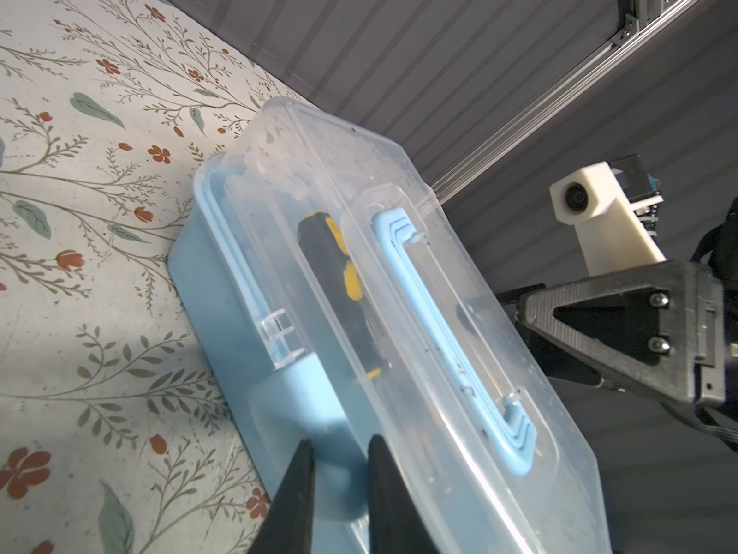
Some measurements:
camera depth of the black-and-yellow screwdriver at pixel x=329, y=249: 12.5 cm
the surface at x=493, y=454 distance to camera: 12.1 cm
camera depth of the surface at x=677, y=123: 58.3 cm
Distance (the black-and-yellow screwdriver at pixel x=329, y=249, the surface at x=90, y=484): 13.8 cm
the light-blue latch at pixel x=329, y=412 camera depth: 10.3 cm
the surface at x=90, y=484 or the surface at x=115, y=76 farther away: the surface at x=115, y=76
